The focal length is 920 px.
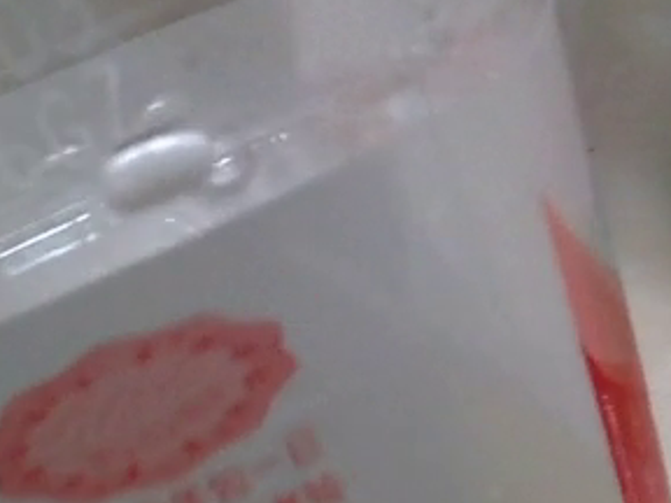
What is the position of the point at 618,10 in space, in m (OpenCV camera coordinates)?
(0.032, -0.027, 0.104)

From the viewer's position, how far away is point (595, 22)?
10.4cm

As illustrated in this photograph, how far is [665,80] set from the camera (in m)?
0.109

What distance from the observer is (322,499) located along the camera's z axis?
6.0cm

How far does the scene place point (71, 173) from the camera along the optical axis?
9.0 cm

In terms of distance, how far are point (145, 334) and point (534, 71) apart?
0.062m

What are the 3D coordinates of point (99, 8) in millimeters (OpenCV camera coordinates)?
(-24, -24, 92)

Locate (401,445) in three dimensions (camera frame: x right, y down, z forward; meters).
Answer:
(0.005, 0.013, 0.063)

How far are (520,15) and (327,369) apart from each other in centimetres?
5.7

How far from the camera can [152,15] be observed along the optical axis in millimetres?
93

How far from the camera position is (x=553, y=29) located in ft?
0.338

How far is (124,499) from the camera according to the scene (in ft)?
0.185

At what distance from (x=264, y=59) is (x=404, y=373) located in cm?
4.3

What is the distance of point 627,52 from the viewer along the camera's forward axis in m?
0.106

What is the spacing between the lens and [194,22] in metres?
0.094
